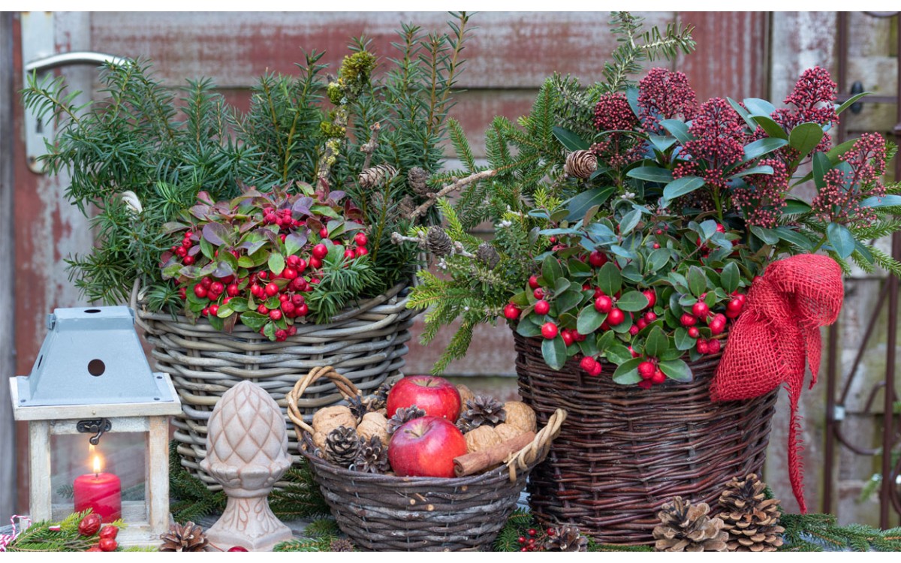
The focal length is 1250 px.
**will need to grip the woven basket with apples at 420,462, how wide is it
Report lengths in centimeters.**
21.8 centimeters

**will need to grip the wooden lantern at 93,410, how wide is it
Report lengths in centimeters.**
15.7 centimeters

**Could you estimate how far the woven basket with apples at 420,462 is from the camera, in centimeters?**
116.4 centimeters

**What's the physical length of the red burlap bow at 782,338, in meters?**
0.239 meters

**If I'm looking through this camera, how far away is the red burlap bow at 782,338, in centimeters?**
117.2 centimeters

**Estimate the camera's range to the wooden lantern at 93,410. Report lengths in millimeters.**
1189 millimeters

